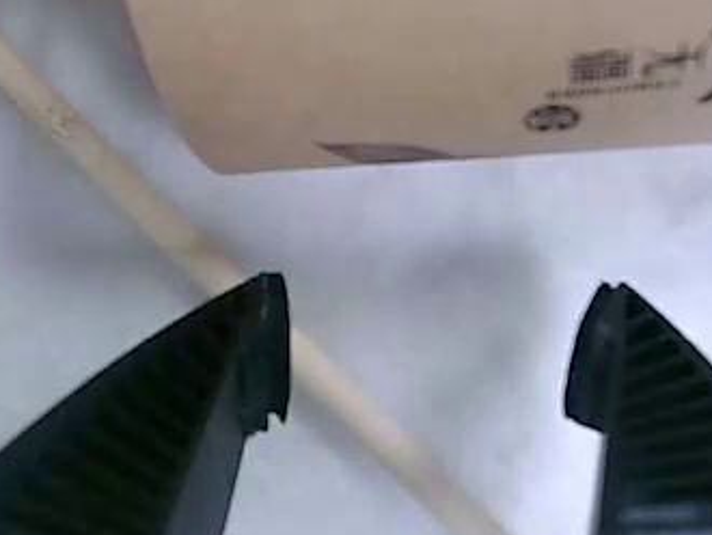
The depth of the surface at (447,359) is 15.1 centimeters.
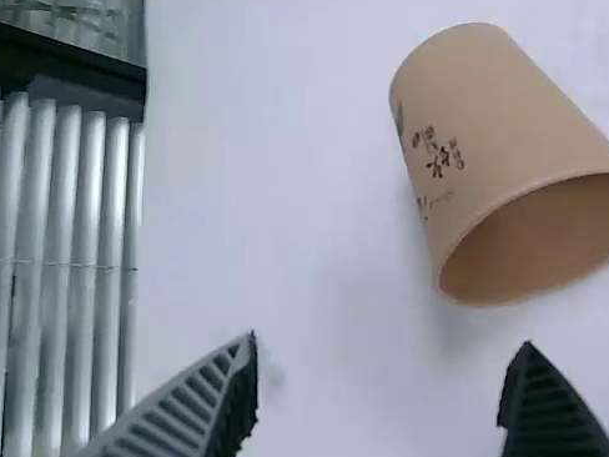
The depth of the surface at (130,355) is 53.5 centimeters.
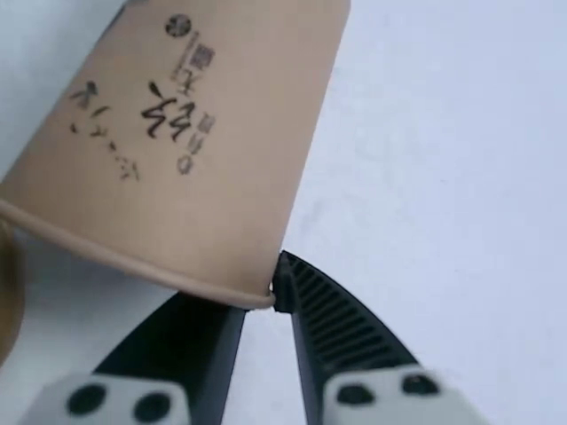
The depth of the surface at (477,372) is 17.9 centimeters.
